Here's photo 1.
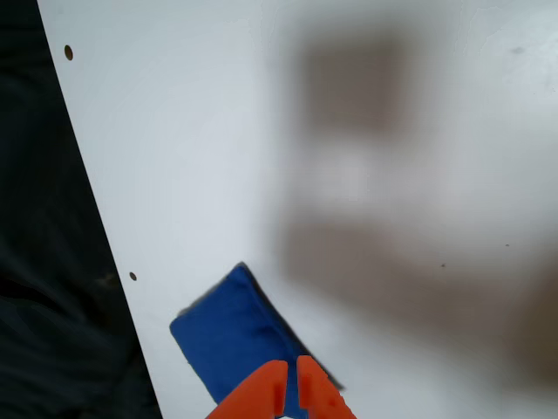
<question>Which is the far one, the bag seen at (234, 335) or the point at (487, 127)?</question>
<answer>the bag seen at (234, 335)</answer>
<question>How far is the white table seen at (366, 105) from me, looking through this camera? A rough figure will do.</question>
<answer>11cm</answer>
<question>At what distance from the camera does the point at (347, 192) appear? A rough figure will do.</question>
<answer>13cm</answer>
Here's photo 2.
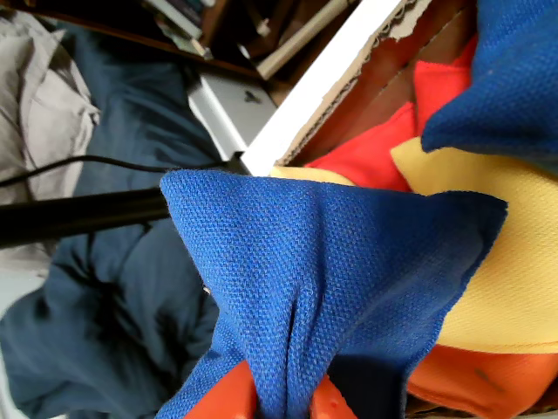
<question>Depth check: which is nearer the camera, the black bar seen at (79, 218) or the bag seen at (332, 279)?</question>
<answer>the bag</answer>
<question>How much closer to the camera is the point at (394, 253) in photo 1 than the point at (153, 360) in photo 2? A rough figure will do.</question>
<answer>32cm</answer>
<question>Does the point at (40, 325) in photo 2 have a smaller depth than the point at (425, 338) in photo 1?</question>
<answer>nope</answer>
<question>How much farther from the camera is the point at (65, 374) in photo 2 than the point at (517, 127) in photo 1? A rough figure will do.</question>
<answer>36cm</answer>
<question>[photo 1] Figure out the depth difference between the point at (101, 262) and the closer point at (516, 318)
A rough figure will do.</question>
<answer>25cm</answer>
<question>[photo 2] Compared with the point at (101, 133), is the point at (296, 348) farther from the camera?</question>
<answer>nope</answer>
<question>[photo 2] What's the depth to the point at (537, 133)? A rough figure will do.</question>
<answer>6cm</answer>
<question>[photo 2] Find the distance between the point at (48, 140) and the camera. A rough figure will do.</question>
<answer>66cm</answer>
